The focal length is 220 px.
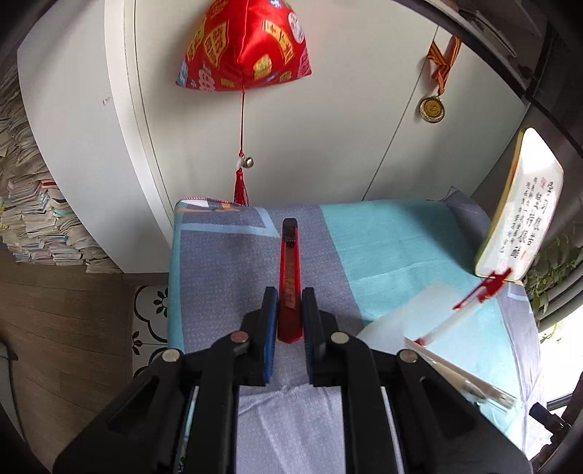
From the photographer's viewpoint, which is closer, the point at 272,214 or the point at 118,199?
the point at 272,214

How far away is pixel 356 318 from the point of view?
0.201 meters

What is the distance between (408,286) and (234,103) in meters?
0.383

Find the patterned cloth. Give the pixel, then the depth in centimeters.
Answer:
(226, 277), 20.4 centimeters

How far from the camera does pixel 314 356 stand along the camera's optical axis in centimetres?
7.3

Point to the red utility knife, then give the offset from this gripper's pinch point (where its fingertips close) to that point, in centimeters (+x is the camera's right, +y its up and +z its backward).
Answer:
[290,277], offset (-0.1, 1.1, -0.1)

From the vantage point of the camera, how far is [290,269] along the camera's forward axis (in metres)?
0.137

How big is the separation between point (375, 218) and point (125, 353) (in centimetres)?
81.8

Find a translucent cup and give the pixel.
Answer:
(412, 321)

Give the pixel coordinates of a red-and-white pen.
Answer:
(470, 306)

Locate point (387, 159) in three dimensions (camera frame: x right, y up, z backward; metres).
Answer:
(0.237, 0.195, -0.499)

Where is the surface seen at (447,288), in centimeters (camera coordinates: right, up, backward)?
(20.1, -6.6, -23.4)

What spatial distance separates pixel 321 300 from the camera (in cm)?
20.7

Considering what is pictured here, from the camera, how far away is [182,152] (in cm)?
38.5

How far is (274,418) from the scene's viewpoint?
138mm

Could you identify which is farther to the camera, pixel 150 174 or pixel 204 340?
pixel 150 174

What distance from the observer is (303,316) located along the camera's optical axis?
0.327 ft

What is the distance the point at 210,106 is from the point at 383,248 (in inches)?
13.97

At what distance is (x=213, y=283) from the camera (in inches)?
7.83

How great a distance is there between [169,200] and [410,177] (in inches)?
25.54
